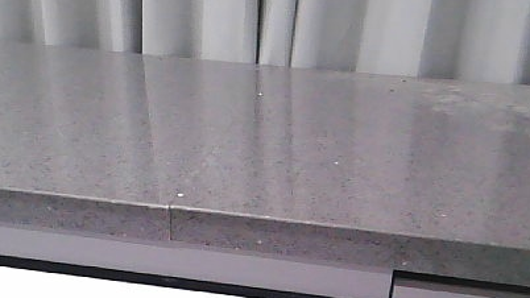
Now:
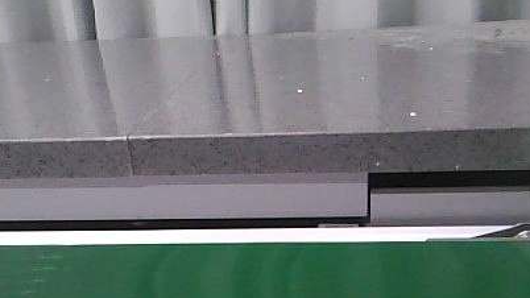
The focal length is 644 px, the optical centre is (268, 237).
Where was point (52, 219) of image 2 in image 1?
[87, 266]
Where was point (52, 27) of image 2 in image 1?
[99, 38]
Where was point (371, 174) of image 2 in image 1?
[396, 271]
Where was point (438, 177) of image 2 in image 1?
[460, 279]
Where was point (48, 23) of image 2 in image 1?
[96, 33]
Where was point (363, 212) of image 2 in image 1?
out of view
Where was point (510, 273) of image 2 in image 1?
out of view
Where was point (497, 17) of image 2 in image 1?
out of view
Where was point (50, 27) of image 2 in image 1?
[98, 37]
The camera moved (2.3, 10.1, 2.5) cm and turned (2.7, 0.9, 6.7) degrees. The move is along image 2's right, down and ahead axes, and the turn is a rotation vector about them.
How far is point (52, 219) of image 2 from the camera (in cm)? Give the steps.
In image 1: (87, 266)
Lens distortion: small
Without the rotation = (87, 266) rotated by (-2.7, -0.9, -6.7) degrees = (82, 318)
Shift in y = 318 − 219 = 99 px
Pixels from centre = 318 − 237 = 81 px
Depth = (focal length × move down − pixels from centre × move ahead) / shift = (644 × 10.1 − 81 × 2.5) / 99 = (6504.4 − 202.5) / 99 = 6301.9 / 99 = 63.7 cm
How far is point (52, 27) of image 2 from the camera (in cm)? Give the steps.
In image 1: (99, 38)
Lens distortion: small
Without the rotation = (99, 38) rotated by (-2.7, -0.9, -6.7) degrees = (70, 91)
Shift in y = 91 − 27 = 64 px
Pixels from centre = 91 − 237 = -146 px
Depth = (focal length × move down − pixels from centre × move ahead) / shift = (644 × 10.1 − (-146) × 2.5) / 64 = (6504.4 − (-365)) / 64 = 6869.4 / 64 = 107.3 cm
